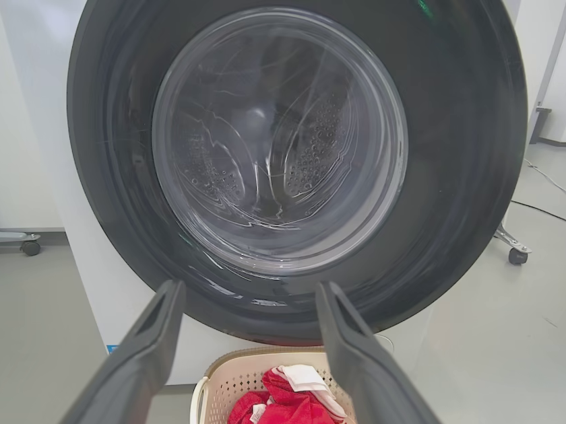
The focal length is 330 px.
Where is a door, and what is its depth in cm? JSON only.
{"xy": [464, 134], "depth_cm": 30.1}
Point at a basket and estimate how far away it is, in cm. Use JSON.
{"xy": [229, 384], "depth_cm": 53.2}
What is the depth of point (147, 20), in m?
0.326
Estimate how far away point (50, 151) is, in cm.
41.1
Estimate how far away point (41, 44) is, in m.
0.355
